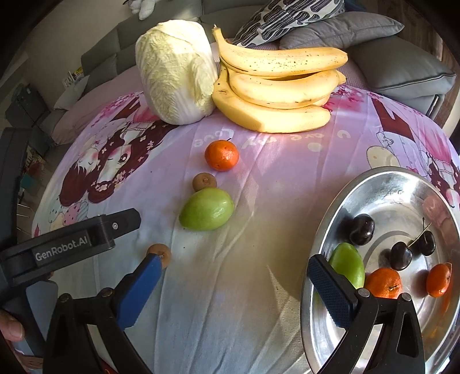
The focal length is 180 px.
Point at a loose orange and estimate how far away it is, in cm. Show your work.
Location: (222, 154)
Edges: (209, 143), (233, 167)
Size in pixels = √((233 - 209)² + (167 - 143)²) = 34 px
Actual size ≈ 3.7 cm
Distance from the camera = focal length × actual size / size in pixels = 180 × 3.7 / 34 = 19.6 cm
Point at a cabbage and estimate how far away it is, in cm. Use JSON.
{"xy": [175, 72], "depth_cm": 15.7}
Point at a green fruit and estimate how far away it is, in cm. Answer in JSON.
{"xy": [349, 265], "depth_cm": 10.7}
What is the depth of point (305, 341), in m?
0.087
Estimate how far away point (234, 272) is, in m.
0.149
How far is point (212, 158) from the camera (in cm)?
18.5
